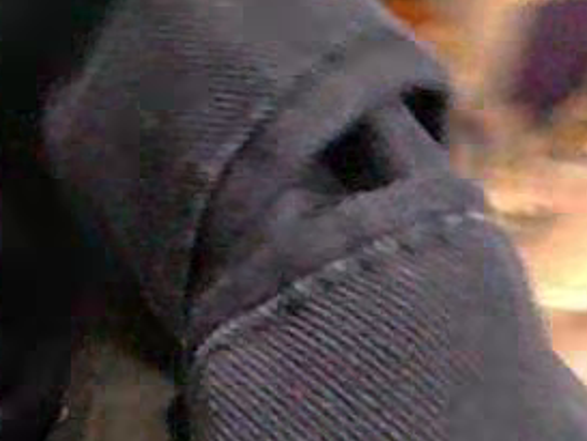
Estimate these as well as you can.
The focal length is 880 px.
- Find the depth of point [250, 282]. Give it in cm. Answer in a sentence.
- Point [250, 282] lies at roughly 6.7 cm from the camera.
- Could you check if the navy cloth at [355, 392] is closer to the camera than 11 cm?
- yes
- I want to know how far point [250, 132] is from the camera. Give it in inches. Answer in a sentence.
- In camera coordinates, point [250, 132] has a depth of 2.9 in.
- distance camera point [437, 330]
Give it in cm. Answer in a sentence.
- Relative to the camera, point [437, 330] sits at a depth of 6.5 cm.
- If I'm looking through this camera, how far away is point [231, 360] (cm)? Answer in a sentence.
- The z-distance from the camera to point [231, 360] is 6.4 cm.
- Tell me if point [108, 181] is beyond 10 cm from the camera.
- no
